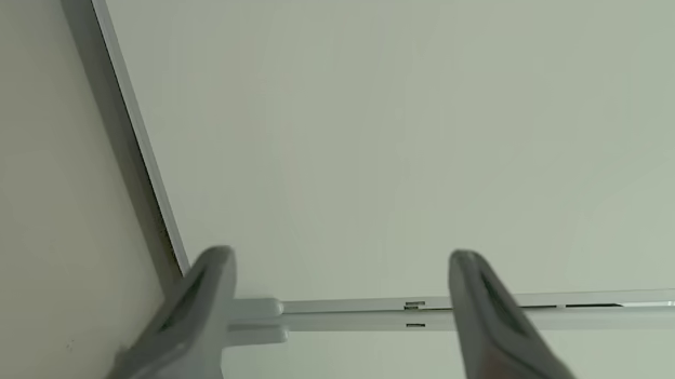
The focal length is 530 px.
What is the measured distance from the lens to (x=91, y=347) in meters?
0.767

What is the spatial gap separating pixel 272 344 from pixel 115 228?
1.217ft

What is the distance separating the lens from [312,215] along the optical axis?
2.866ft

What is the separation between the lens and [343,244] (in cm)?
89.3

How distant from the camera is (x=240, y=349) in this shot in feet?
3.350

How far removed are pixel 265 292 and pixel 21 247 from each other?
16.60 inches

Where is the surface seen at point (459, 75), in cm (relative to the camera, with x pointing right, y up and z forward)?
(16.8, 15.7, 75.2)

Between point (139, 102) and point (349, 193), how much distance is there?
354 mm

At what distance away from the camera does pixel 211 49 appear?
76.8cm

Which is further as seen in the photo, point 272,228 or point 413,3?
point 272,228

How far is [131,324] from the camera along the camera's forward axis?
0.880 metres

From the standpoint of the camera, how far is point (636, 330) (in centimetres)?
91.1

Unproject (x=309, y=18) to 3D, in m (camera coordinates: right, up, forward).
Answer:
(-0.037, 0.230, 0.738)

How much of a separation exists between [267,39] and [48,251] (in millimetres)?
418

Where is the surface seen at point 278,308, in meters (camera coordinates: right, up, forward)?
(-0.108, -0.220, 0.959)

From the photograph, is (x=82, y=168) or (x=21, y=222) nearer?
(x=21, y=222)

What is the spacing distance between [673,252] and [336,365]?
0.616 metres

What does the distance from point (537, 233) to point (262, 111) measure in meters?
0.471

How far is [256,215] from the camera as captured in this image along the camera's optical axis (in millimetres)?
884

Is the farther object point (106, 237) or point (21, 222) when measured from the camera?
point (106, 237)

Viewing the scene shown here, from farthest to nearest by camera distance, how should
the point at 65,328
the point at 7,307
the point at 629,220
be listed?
1. the point at 629,220
2. the point at 65,328
3. the point at 7,307

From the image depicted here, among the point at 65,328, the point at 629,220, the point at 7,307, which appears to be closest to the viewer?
the point at 7,307

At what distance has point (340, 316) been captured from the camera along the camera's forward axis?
0.966 m
